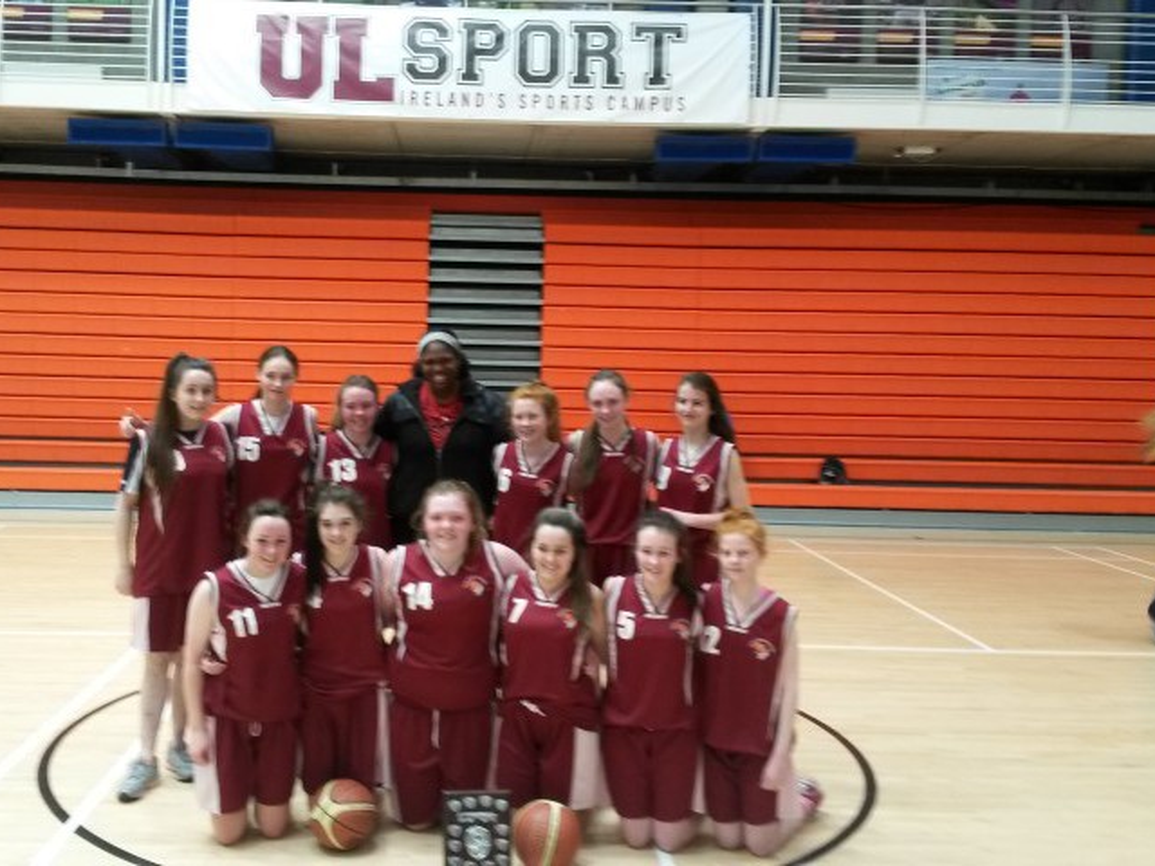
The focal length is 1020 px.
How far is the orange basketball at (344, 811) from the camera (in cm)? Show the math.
Endpoints: (344, 778), (344, 852)
Physical size ≈ 23.4 cm
Size in the image = 852 - 778 = 74 px
Distance = focal length * physical size / size in the image = 1020 * 23.4 / 74 = 322.5 cm
